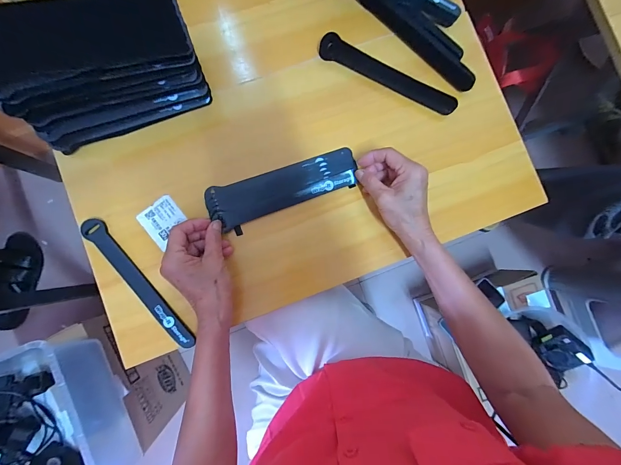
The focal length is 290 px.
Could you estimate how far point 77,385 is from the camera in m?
0.54

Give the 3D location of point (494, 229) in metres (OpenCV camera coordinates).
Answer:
(0.567, -0.009, 0.899)

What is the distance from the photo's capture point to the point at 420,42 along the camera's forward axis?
406 mm

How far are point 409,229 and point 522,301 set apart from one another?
59.8cm

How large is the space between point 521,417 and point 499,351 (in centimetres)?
6.5

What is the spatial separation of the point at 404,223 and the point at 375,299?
1.910ft

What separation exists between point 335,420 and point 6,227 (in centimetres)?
110.0

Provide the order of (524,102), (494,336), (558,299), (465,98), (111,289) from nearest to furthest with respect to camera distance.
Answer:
(494,336), (111,289), (465,98), (524,102), (558,299)

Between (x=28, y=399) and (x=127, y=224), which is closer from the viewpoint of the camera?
(x=127, y=224)

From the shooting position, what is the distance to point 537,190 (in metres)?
0.41

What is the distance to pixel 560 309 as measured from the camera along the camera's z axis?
0.90m

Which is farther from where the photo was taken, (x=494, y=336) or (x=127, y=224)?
(x=127, y=224)

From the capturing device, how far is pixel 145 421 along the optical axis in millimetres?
601

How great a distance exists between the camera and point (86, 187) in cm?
37.9

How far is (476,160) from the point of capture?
40.8cm

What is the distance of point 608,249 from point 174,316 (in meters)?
1.18

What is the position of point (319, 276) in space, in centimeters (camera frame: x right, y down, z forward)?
(1.2, 6.0, 39.3)

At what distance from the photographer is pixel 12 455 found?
0.51 meters

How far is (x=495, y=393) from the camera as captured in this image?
1.070ft

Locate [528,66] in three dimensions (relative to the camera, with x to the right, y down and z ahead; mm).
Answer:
(572, -435, 765)

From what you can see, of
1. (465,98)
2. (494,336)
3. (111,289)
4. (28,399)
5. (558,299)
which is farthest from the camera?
(558,299)

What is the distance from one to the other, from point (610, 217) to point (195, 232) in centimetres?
64.0
